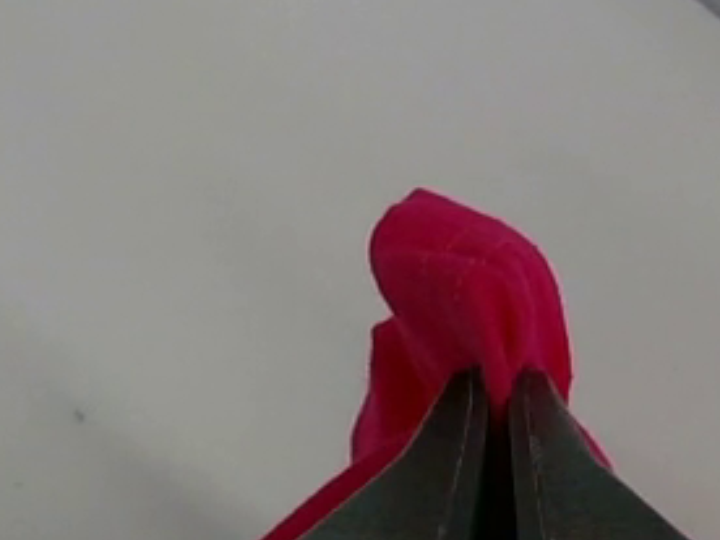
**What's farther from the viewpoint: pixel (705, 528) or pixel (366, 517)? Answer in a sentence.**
Between pixel (705, 528) and pixel (366, 517), the greater distance from the camera belongs to pixel (705, 528).

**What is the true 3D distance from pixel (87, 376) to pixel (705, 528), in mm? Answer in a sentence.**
In the real scene, pixel (87, 376) and pixel (705, 528) are separated by 269 millimeters, point to point.

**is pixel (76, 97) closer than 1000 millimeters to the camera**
Yes.

